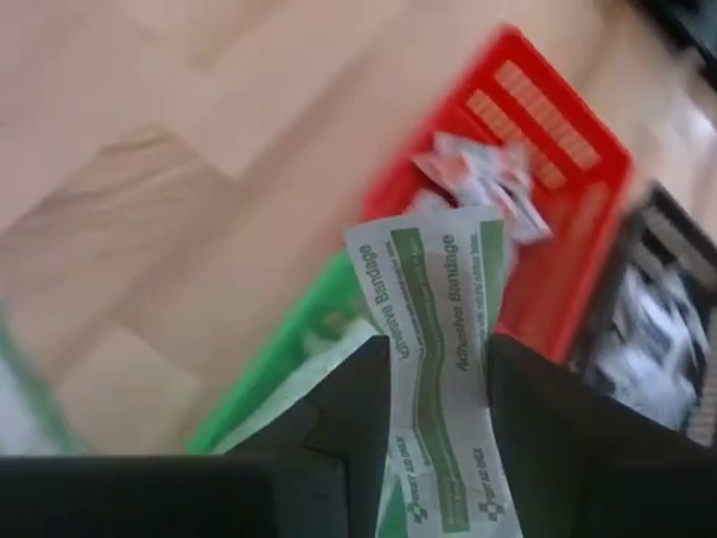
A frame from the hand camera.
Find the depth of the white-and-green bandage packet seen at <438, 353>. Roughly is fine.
about 111 millimeters
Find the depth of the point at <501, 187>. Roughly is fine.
about 280 millimeters
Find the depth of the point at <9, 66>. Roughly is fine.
about 209 millimeters
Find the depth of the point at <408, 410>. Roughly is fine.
about 118 millimeters
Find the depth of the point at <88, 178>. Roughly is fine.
about 210 millimeters
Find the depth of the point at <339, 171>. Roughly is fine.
about 258 millimeters
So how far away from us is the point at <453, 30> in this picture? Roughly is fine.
about 318 millimeters
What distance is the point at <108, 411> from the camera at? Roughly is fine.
about 191 millimeters
